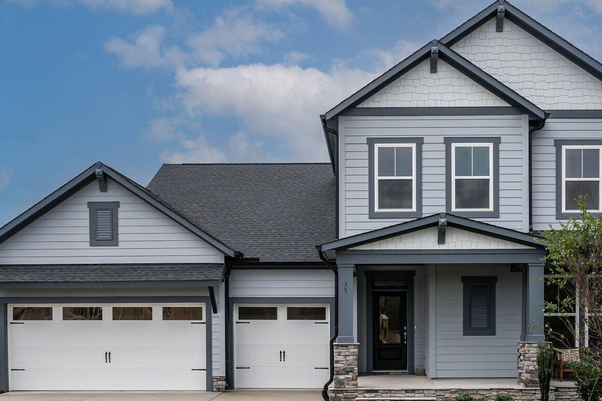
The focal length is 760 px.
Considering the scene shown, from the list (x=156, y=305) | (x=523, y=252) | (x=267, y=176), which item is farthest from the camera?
(x=267, y=176)

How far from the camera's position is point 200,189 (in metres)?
24.5

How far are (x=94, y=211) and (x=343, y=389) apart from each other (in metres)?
8.16

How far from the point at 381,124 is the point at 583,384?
7709mm

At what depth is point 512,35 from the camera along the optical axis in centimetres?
1957

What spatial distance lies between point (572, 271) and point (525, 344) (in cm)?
413

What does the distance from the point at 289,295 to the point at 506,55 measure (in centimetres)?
852

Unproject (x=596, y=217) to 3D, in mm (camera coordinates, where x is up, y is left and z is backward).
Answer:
(-407, -7261, -18148)

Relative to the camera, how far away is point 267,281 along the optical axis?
20261 millimetres

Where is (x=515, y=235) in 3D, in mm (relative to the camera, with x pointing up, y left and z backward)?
(-799, -4854, -16795)

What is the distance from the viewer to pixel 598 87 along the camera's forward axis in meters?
19.0

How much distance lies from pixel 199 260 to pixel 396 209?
531 cm

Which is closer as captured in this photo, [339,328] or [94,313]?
[339,328]

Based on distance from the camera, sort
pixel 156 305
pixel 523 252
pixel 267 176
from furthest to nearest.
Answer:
pixel 267 176 > pixel 156 305 > pixel 523 252

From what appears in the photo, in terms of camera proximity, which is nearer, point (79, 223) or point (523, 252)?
point (523, 252)

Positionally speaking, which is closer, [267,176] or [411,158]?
[411,158]

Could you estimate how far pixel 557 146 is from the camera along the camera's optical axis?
18.9 metres

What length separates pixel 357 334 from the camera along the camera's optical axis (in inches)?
782

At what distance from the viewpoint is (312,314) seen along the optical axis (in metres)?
20.3

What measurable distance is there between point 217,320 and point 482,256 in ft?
23.4

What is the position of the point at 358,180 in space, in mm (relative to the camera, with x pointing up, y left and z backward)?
(489, -1421, -18706)

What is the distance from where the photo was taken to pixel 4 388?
66.6 ft

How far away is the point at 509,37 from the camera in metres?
19.6
